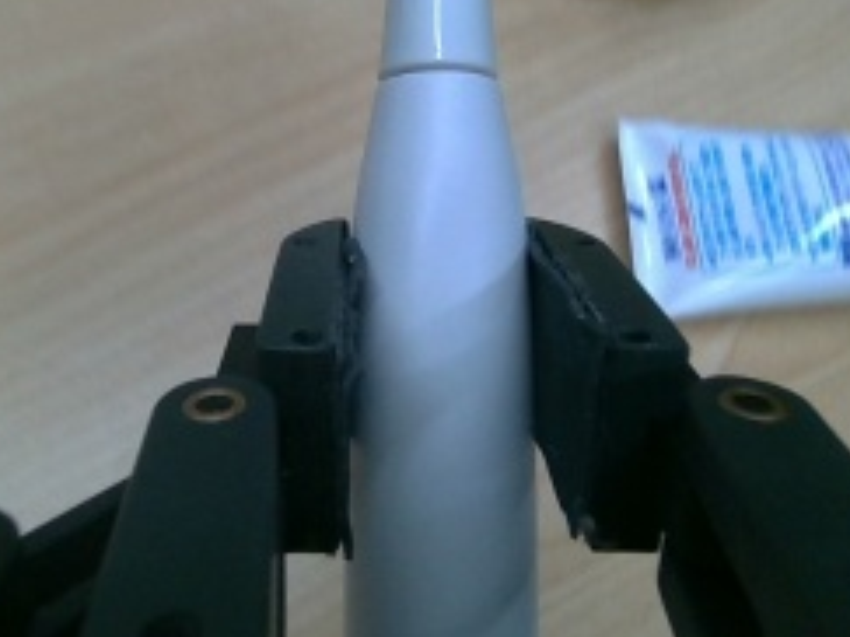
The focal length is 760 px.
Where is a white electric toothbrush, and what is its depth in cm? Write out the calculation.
Pixel: (438, 257)
Endpoints: (358, 241), (526, 241)
Size in the image = 526 - 358 = 168 px
Physical size: about 2.1 cm
Distance from the camera = focal length * physical size / size in the image = 760 * 2.1 / 168 = 9.5 cm
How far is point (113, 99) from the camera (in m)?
0.224
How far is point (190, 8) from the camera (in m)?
0.240
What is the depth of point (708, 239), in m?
0.200
